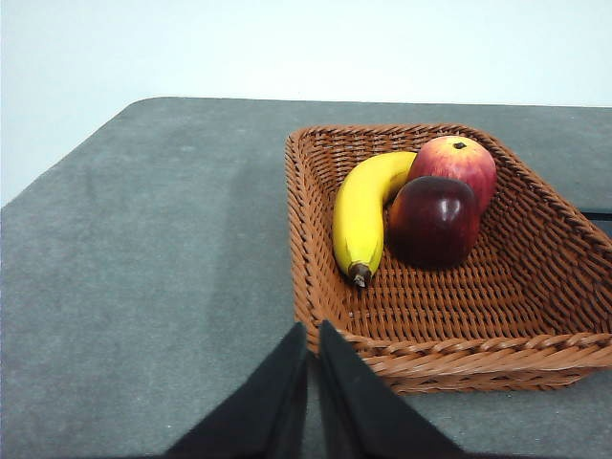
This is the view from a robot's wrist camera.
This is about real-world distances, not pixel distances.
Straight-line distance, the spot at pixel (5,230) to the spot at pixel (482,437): 15.4 in.
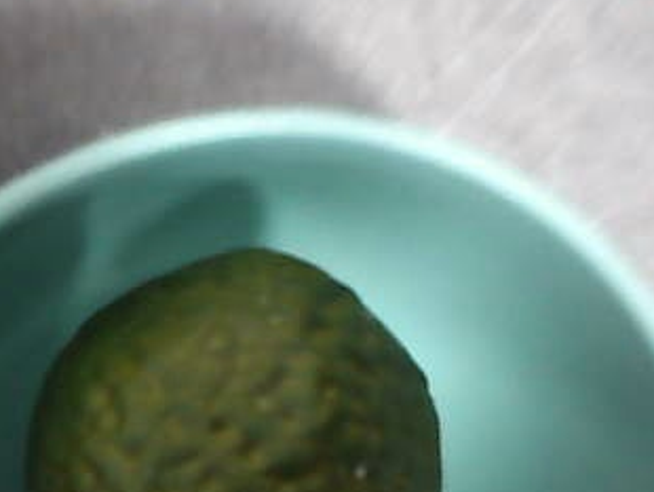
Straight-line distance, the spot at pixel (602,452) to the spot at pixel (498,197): 1.7 in.
